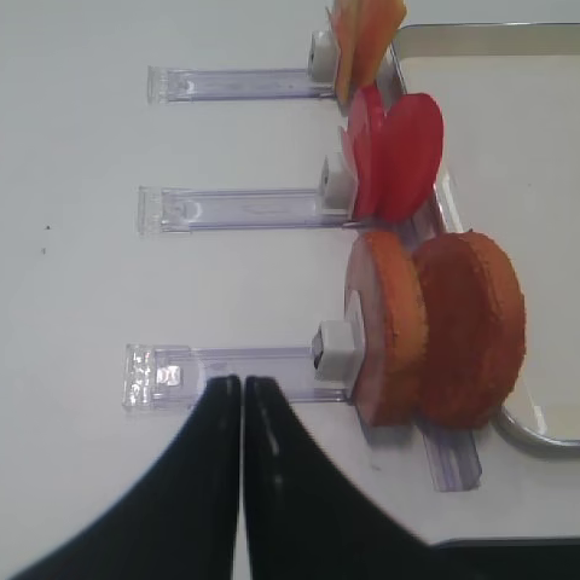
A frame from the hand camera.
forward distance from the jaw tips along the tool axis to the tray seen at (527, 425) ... 16.9 cm
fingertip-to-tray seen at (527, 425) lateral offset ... right: 16.0 cm
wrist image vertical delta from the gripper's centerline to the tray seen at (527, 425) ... down: 13.3 cm
